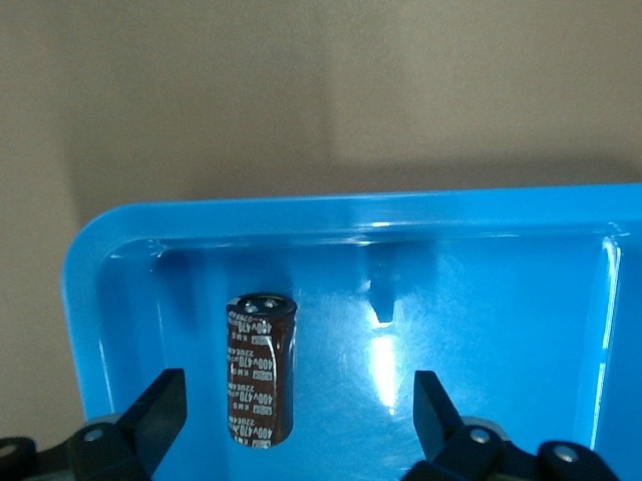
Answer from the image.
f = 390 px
The depth of pixel (84, 359) is 155 mm.
The picture puts the dark cylindrical capacitor at pixel (259, 368) at a depth of 158 mm.
As for pixel (287, 184) and pixel (49, 417), the farther away is pixel (49, 417).
Looking through the camera, pixel (486, 164) is about 170 mm away.
